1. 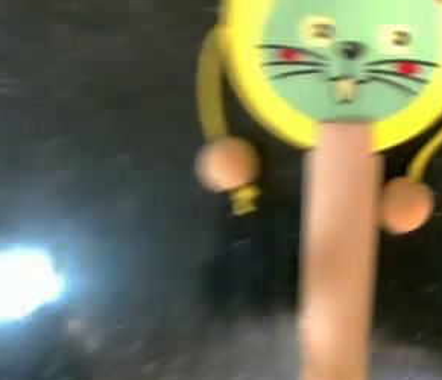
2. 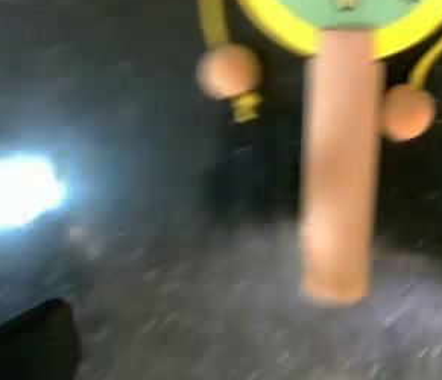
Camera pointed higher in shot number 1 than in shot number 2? yes
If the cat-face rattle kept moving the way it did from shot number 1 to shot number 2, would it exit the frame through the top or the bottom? the top
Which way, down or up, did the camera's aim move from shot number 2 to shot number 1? up
